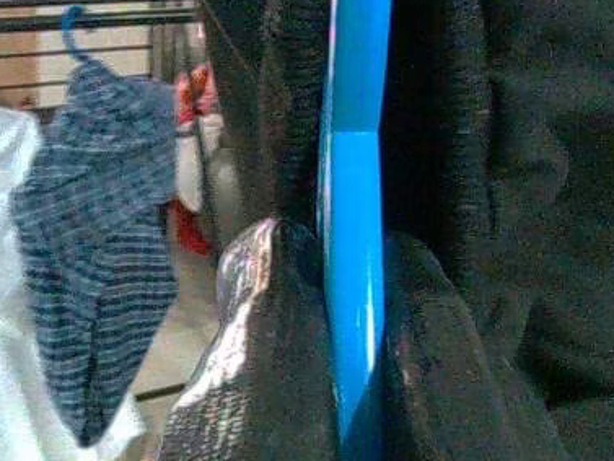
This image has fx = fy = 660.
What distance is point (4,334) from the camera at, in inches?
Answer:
About 30.0 inches
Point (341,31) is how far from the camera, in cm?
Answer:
About 7.9 centimeters
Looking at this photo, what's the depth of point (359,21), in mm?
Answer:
About 79 millimeters
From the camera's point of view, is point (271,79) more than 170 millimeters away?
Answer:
No
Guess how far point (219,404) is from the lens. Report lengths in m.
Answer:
About 0.061 meters
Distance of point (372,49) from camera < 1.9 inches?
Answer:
No
